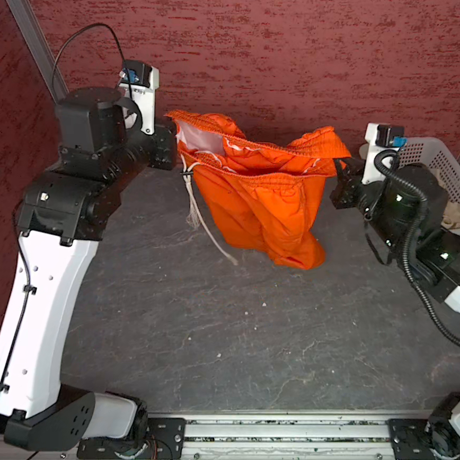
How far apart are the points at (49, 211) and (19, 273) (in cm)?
6.8
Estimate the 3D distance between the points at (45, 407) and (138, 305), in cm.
54.7
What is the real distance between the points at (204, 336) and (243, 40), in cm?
71.5
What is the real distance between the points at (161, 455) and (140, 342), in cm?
23.7
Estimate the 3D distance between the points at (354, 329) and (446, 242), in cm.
46.3
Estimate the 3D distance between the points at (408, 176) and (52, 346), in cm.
46.0
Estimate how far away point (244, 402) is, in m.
0.801
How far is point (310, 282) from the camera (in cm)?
97.8
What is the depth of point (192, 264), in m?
1.017
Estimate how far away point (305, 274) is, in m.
0.991
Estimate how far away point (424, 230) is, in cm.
50.1
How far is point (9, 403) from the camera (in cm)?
37.1
